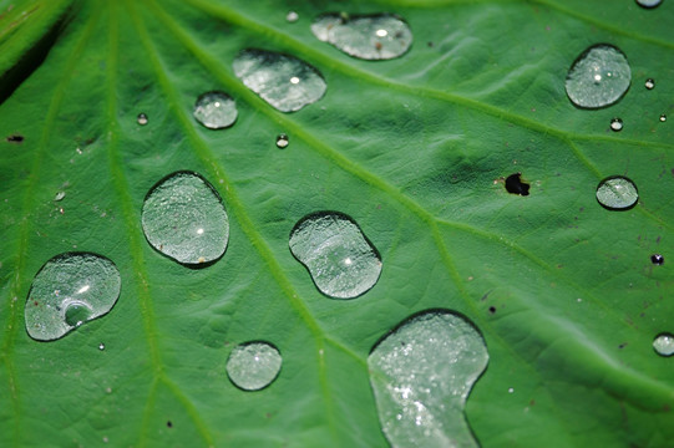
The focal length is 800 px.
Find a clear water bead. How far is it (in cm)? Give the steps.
Pixel: (365, 34)
Edge pixels: (312, 28), (411, 41)
Size in pixels = √((411 - 312)² + (41 - 28)²) = 100 px
Real size ≈ 1.3 cm
Depth = focal length · real size / size in pixels = 800 · 1.3 / 100 = 10.4 cm
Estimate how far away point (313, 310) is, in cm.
9.3
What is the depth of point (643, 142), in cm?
9.7
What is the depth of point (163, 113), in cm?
10.0
